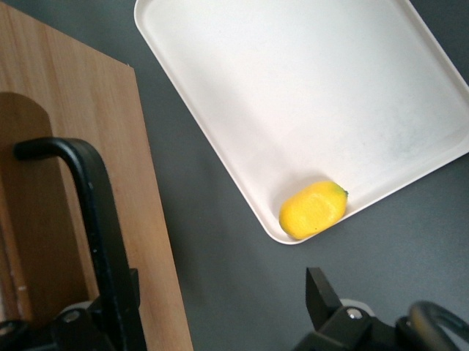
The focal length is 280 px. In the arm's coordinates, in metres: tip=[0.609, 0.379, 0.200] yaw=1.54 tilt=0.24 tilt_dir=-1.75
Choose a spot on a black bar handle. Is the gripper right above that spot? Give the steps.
Black bar handle: pixel (121, 316)
Spot straight below the gripper: (271, 201)
Gap right in the picture ≈ -0.021 m
Gap up in the picture ≈ 0.005 m, after correcting for the viewing angle (in raw pixels, the point is below the landing spot)
Picture right, in the arm's axes = (cos(yaw), sin(yaw)) = (cos(1.54), sin(1.54)) = (0.031, 1.000)
Picture up, in the arm's axes = (-sin(yaw), cos(yaw)) = (-1.000, 0.031)
Move = gap right × picture right + gap up × picture up = -0.021 × (0.031, 1.000) + 0.005 × (-1.000, 0.031) = (-0.006, -0.021) m
New position = tip + move = (0.609, 0.379) + (-0.006, -0.021) = (0.603, 0.358) m
Distance to move = √((-0.006)² + (-0.021)²) = 0.022 m
Lined up (within 0.02 m)? 0.022 ≥ 0.02, so no
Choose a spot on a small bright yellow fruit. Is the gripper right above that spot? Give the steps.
Small bright yellow fruit: pixel (316, 208)
Spot straight below the gripper: (271, 201)
Gap right in the picture ≈ 0.055 m
Gap up in the picture ≈ 0.003 m
Picture right, in the arm's axes = (cos(yaw), sin(yaw)) = (cos(1.54), sin(1.54)) = (0.031, 1.000)
Picture up, in the arm's axes = (-sin(yaw), cos(yaw)) = (-1.000, 0.031)
Move = gap right × picture right + gap up × picture up = 0.055 × (0.031, 1.000) + 0.003 × (-1.000, 0.031) = (-0.001, 0.055) m
New position = tip + move = (0.609, 0.379) + (-0.001, 0.055) = (0.608, 0.434) m
Distance to move = √((-0.001)² + 0.055²) = 0.055 m
Lined up (within 0.02 m)? 0.055 ≥ 0.02, so no
